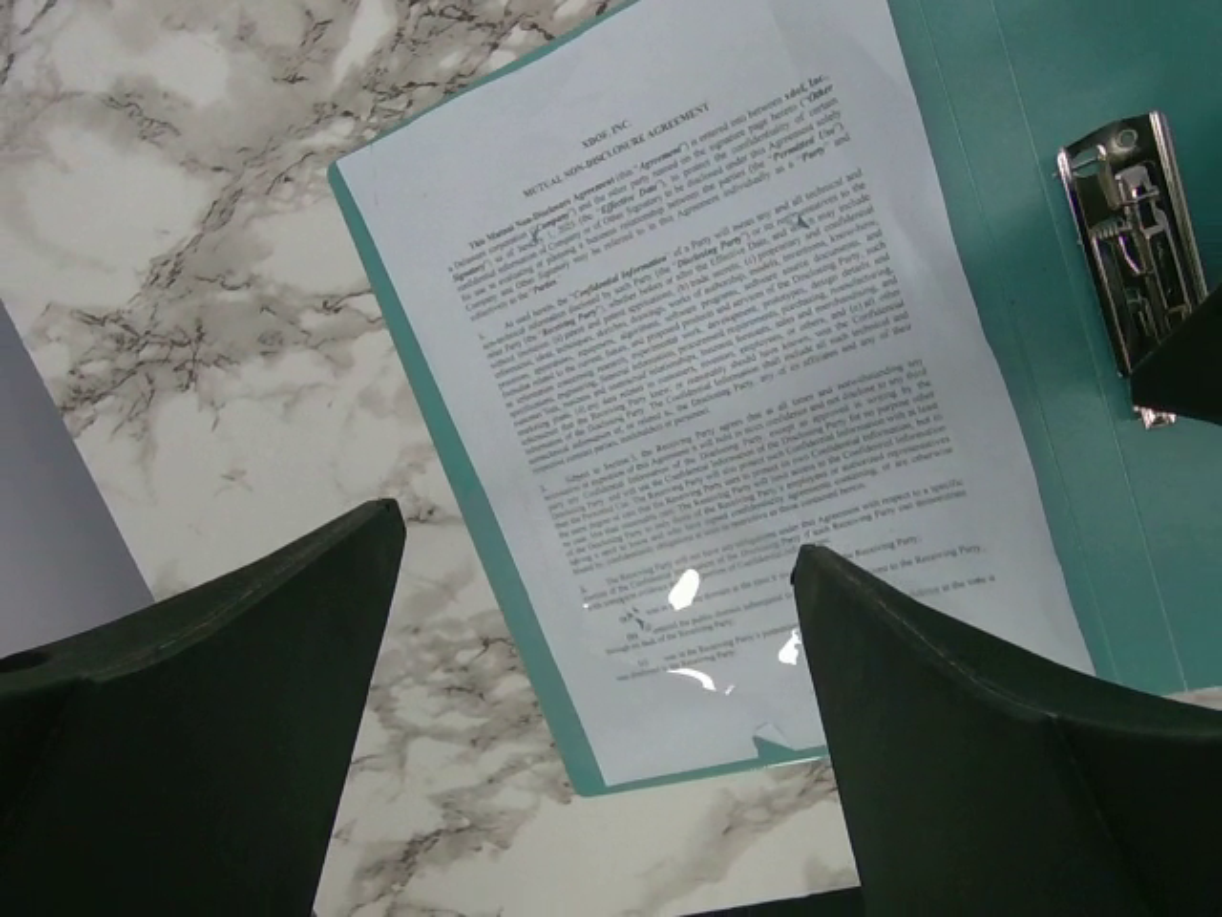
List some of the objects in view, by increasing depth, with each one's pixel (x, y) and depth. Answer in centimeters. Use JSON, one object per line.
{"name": "green clipboard", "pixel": [1135, 512], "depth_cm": 26.5}
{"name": "white printed document", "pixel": [684, 293], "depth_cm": 29.0}

